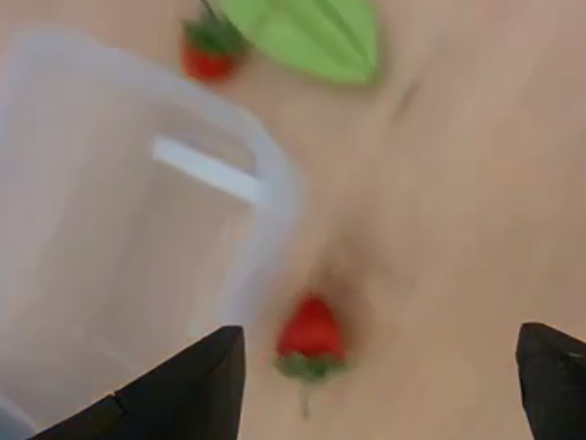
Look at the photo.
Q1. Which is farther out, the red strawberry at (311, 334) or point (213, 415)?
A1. The red strawberry at (311, 334).

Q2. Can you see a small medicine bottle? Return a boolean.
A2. False

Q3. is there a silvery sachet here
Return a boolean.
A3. False

